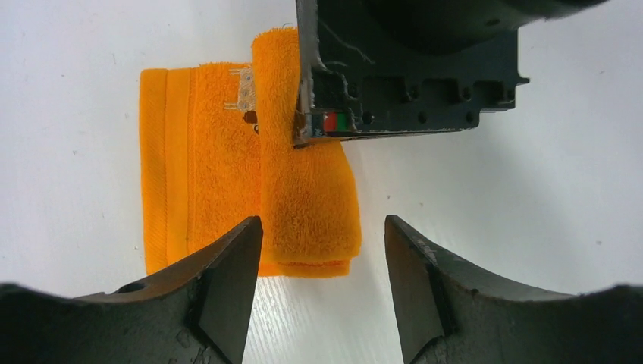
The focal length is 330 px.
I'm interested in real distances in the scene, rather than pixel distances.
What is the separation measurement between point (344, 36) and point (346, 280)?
0.152 meters

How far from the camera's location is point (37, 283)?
0.212 m

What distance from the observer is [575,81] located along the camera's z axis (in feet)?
0.696

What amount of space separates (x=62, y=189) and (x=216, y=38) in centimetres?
14.7

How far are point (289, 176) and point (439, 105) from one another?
3.57 inches

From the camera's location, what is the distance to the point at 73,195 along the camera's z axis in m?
0.219

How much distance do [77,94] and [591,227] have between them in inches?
13.81

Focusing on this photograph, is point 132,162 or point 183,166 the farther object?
point 132,162

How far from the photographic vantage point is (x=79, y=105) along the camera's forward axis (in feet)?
0.744

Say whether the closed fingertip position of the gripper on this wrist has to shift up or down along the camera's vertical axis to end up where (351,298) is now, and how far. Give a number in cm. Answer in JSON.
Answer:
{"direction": "down", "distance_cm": 5.2}

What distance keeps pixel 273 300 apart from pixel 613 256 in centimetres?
20.9

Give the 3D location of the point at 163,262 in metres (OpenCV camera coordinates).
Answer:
(-0.098, 0.048, 0.196)

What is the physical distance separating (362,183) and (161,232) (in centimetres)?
12.7

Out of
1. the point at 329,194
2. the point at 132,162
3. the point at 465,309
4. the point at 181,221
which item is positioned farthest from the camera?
the point at 132,162

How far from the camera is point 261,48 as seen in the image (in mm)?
182

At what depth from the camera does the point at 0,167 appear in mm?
224

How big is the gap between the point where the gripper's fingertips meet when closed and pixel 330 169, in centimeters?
3.8

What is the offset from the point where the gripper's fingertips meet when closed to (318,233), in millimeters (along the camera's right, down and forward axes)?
(-2, 8, 24)

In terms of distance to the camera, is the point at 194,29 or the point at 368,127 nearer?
the point at 368,127

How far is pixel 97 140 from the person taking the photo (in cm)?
22.3

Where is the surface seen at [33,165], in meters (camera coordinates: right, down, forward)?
(-0.201, -0.012, 0.223)

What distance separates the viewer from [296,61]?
0.178m

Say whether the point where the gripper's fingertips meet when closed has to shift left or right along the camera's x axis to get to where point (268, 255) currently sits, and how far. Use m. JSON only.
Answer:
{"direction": "left", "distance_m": 0.029}

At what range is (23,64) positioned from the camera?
23.3cm

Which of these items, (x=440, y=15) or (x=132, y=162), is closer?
(x=440, y=15)

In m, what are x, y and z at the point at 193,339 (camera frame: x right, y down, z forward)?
(-0.029, 0.035, 0.072)

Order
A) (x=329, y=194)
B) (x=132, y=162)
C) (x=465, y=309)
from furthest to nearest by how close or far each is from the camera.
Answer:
(x=132, y=162)
(x=329, y=194)
(x=465, y=309)
